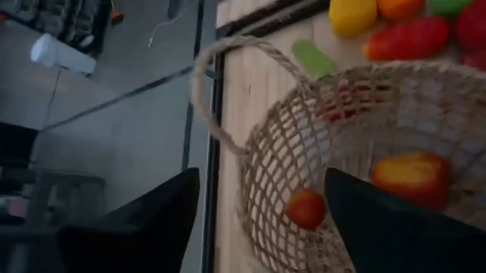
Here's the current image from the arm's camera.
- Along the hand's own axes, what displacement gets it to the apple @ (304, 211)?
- 2.9in right, 6.2in down and 7.6in forward.
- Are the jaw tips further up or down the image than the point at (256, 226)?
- Up.
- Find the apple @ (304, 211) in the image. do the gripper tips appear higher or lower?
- Higher.
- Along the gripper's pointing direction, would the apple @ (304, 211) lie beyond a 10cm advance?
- Yes.
